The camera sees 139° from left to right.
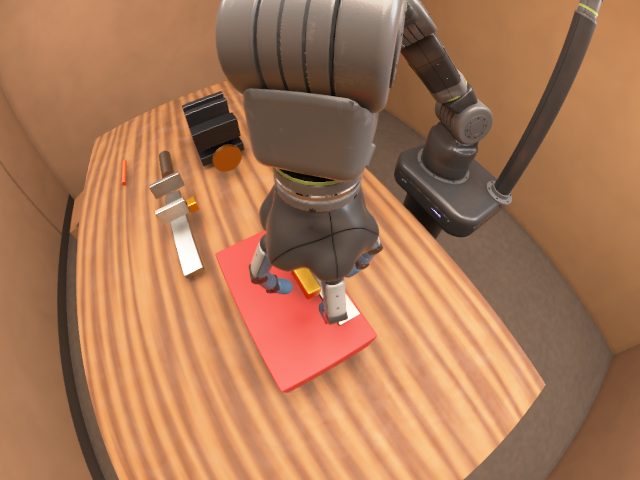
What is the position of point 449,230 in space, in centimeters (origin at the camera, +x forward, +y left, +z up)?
(62.1, -33.2, 2.4)

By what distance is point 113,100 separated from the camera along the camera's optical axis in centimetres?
145.6

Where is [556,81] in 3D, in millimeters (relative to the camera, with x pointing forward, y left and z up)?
(317, -490, 328)

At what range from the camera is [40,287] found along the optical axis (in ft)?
3.25

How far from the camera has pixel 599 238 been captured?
1026 mm

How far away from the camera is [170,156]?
2.292ft

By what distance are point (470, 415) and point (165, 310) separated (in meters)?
0.62

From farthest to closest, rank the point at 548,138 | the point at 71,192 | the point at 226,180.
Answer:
the point at 71,192, the point at 548,138, the point at 226,180

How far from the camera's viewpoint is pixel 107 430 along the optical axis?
30.3 centimetres

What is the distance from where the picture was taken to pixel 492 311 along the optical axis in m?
0.46

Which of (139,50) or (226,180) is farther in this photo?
(139,50)

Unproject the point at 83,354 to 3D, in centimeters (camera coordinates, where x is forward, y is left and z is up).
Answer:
(38.2, 53.0, -25.6)

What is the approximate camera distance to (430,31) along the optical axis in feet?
0.97

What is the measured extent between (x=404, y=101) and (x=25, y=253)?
3265 millimetres

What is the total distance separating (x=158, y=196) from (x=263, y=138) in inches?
23.43

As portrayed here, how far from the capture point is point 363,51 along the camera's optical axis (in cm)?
7.2

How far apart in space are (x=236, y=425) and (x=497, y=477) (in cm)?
145.4

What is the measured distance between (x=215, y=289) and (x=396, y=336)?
1.176 feet

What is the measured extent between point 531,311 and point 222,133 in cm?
187.7

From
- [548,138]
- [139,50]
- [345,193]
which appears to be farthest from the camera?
[139,50]

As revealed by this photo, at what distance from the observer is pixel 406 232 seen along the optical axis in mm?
574

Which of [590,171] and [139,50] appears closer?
[590,171]

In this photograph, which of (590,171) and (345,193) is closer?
(345,193)
